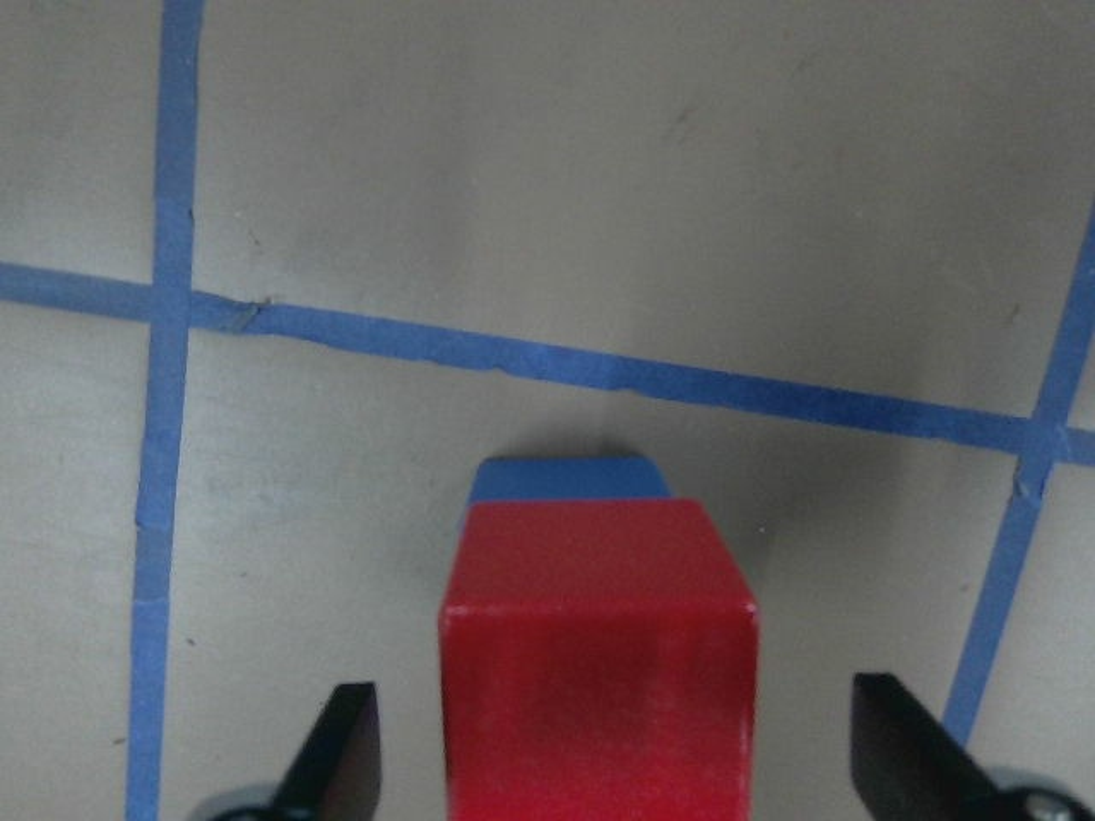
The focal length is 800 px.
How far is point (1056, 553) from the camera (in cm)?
22.5
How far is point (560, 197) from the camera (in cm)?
20.3
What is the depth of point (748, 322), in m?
0.210
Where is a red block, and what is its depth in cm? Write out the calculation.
Location: (599, 620)
Endpoints: (442, 660), (755, 660)
Apparent span = 755 - 442 = 313 px
Physical span ≈ 4.9 cm
Depth = focal length · physical span / apparent span = 800 · 4.9 / 313 = 12.5 cm
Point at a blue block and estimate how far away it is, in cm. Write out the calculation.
Location: (606, 478)
Endpoints: (474, 481), (660, 475)
Apparent span = √((660 - 474)² + (481 - 475)²) = 186 px
Physical span ≈ 4.7 cm
Depth = focal length · physical span / apparent span = 800 · 4.7 / 186 = 20.2 cm
